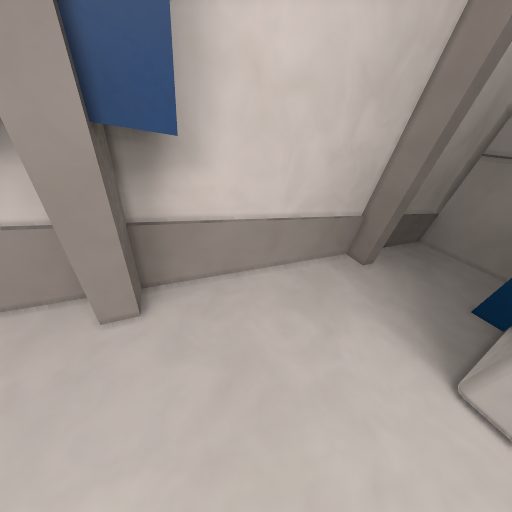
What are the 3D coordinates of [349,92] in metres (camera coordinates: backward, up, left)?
(-1.123, 1.009, -0.577)

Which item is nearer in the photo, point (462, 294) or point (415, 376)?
point (415, 376)

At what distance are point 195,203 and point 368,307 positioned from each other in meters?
1.45

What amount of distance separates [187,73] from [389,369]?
1.76m

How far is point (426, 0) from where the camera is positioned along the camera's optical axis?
1.02 metres

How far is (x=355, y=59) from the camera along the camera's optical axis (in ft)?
3.39

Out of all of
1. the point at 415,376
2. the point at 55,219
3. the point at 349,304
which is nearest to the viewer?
the point at 55,219

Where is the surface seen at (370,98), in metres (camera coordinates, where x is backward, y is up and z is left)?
(-1.206, 1.045, -0.759)

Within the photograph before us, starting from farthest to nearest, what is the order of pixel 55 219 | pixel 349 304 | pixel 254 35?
pixel 349 304 > pixel 254 35 > pixel 55 219

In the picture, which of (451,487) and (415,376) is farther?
(415,376)

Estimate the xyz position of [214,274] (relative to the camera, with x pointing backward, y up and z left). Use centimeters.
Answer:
(-140.5, -14.3, 32.1)

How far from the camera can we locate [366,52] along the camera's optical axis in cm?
103.8

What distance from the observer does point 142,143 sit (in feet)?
2.74

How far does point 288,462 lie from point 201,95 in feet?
5.01

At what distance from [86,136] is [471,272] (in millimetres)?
3623

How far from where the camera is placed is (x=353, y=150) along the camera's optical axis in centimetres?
138.1

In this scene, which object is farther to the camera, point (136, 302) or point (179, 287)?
point (179, 287)

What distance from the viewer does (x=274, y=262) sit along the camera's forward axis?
1635 millimetres

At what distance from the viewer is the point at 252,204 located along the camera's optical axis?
125.8 cm

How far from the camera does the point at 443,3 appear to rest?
3.525ft

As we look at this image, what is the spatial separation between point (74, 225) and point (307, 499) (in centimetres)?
123.4

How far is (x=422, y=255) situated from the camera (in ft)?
7.96

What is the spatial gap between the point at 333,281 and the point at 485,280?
2037 mm
